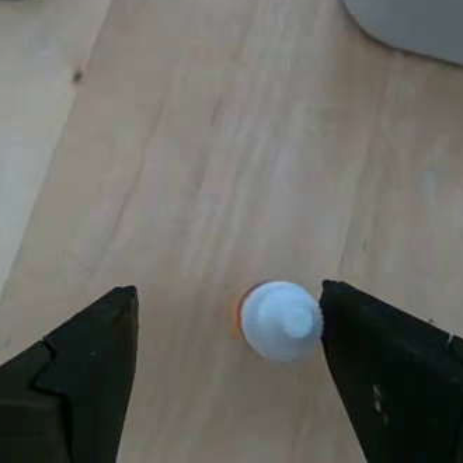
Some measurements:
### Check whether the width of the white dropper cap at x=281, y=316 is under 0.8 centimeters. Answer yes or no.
no

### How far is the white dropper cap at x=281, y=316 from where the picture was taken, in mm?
about 97 millimeters

